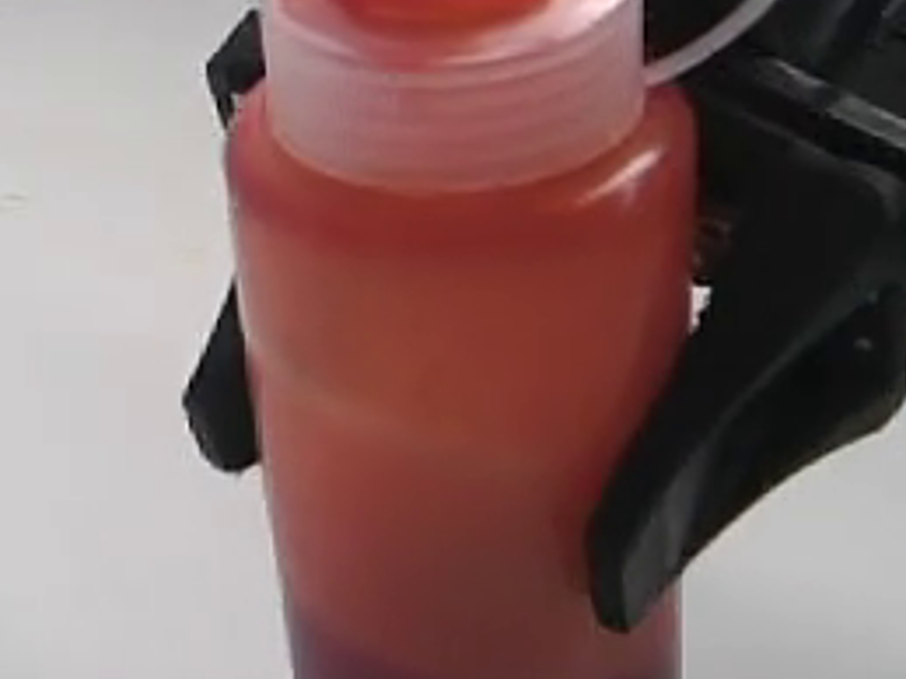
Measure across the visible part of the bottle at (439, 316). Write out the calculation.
Real size ≈ 6.7 cm
Edges: (243, 316), (690, 316)
Apparent size = 690 − 243 = 447 px
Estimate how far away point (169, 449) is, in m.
0.48
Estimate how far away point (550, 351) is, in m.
0.24
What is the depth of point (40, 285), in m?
0.56
